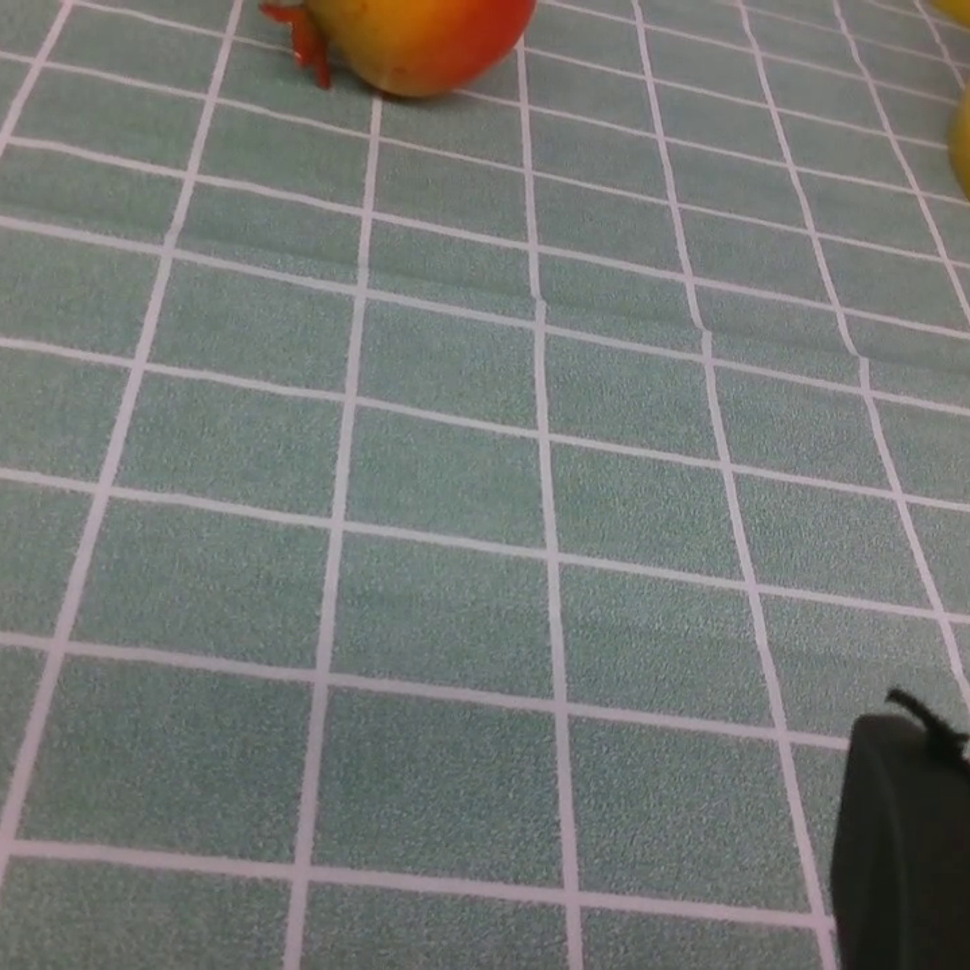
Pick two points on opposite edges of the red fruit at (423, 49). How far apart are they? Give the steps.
Real size ≈ 6.7 cm
Edges: (293, 49), (512, 49)
Size in the image = 512 - 293 = 219 px
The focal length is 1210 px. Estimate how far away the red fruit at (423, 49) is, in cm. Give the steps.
Depth = focal length × real size / size in the image = 1210 × 6.7 / 219 = 37.0 cm
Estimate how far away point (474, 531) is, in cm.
26.6
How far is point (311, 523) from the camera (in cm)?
25.5
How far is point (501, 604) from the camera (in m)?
0.255
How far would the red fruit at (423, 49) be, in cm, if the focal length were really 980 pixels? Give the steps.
Depth = focal length × real size / size in the image = 980 × 6.7 / 219 = 30.0 cm
